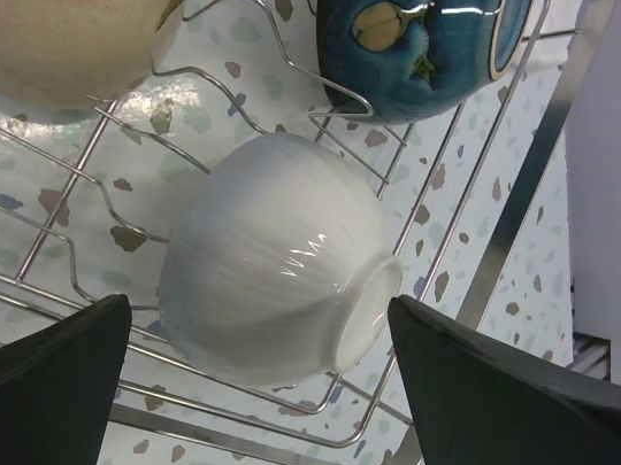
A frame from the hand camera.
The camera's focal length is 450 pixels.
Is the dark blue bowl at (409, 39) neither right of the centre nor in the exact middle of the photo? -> no
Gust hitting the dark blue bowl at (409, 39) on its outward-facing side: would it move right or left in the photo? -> left
